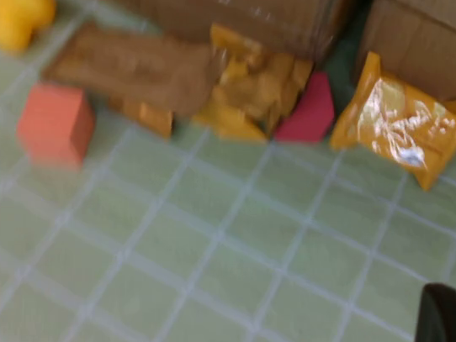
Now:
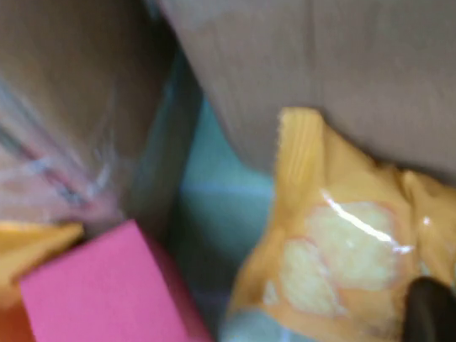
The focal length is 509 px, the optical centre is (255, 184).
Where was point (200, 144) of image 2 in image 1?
[326, 66]
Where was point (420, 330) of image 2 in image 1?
on the gripper
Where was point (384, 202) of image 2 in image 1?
[404, 94]
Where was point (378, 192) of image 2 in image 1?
[403, 91]
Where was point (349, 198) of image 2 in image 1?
[393, 90]
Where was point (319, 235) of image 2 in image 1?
[378, 99]
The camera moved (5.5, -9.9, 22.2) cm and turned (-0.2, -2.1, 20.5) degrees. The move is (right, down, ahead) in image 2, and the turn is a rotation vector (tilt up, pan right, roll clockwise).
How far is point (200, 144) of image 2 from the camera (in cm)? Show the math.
Same point in image 1: (326, 66)
Lens distortion: small
Without the rotation = (326, 66) rotated by (0.2, 2.1, -20.5) degrees = (298, 43)
Shift in y = 43 - 144 = -101 px
Pixels from centre = 43 - 184 = -141 px
Depth = (focal length * move down - pixels from centre * move ahead) / shift = (509 * (-9.9) - (-141) * 22.2) / (-101) = (-5039.1 - (-3130.2)) / (-101) = -1908.9 / (-101) = 18.9 cm
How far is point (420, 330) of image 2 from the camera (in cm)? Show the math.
Same point in image 1: it moves with the camera, so can't triangulate
Depth ≈ 10.1 cm
